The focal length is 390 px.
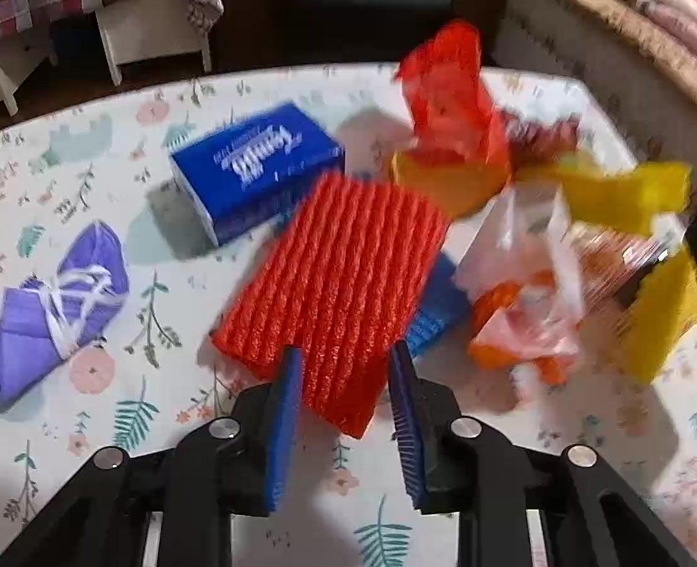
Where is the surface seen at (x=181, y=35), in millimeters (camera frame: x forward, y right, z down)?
(988, -541, -790)

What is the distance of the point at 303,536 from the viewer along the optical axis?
115 mm

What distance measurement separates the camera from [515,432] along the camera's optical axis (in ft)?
0.457

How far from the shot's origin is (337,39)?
1.013 m

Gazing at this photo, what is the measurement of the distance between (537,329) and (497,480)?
7.2 cm

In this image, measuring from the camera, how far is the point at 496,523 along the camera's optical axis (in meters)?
0.054

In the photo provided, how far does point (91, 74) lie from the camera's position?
1137mm

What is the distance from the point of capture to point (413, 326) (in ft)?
0.496

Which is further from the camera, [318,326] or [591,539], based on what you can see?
[318,326]

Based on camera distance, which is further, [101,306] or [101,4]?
[101,4]

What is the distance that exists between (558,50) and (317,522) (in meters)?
1.130

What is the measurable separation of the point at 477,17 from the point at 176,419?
1.322m

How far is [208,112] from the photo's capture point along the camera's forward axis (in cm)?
22.3

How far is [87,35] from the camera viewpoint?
1163 mm

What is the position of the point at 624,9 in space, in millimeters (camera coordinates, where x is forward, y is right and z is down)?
(642, 743, -704)

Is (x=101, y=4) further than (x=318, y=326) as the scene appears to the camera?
Yes

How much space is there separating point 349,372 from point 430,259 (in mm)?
53

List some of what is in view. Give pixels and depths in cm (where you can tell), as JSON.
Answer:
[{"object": "floral table", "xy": [45, 471], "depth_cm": 11.1}, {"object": "red foam net", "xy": [336, 287]}]
